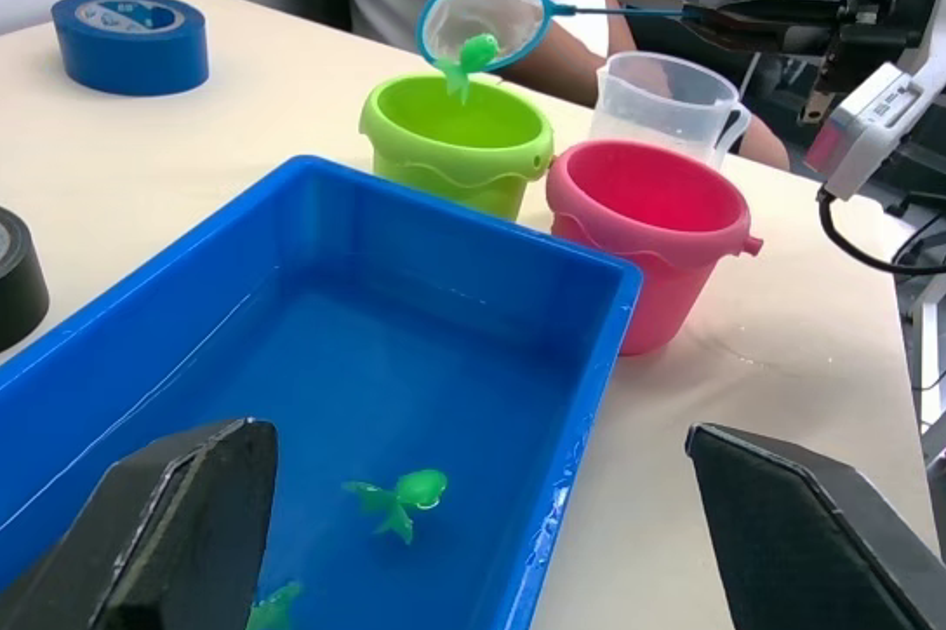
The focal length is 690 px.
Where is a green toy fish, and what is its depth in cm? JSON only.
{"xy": [479, 49], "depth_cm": 40.4}
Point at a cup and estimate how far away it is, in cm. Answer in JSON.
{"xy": [646, 204], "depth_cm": 42.6}
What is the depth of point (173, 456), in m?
0.073
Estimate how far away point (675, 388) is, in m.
0.391
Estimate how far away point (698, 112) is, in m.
0.462
